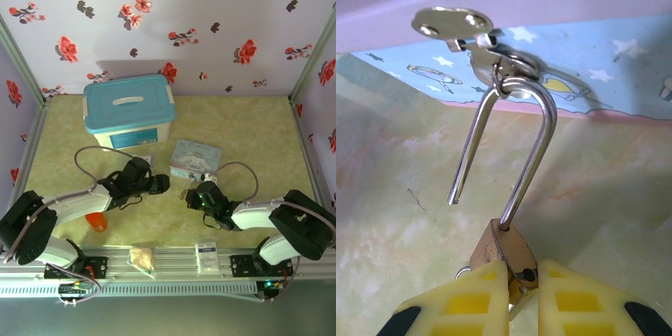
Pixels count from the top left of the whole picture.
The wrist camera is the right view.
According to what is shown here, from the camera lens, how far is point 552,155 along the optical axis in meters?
0.114

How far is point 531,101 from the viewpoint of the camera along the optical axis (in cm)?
11.4

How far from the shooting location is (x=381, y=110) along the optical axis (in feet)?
0.669

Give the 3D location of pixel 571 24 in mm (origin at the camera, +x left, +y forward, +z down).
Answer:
(-14, 56, -30)

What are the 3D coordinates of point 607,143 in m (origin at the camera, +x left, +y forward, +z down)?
(-0.039, 0.101, -0.009)

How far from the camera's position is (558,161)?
0.365ft

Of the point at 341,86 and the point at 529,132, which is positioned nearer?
the point at 529,132

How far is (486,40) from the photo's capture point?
0.226ft

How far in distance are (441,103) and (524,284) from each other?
115 mm

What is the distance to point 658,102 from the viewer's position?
7.8 cm

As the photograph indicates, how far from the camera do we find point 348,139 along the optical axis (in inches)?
8.84

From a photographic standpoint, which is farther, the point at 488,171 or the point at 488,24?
the point at 488,171

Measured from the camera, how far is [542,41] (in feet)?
0.215

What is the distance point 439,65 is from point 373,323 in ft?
0.483

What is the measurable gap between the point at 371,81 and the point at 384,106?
0.039 metres

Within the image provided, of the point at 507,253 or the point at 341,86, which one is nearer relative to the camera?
the point at 507,253

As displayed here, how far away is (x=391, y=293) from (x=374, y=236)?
39 millimetres
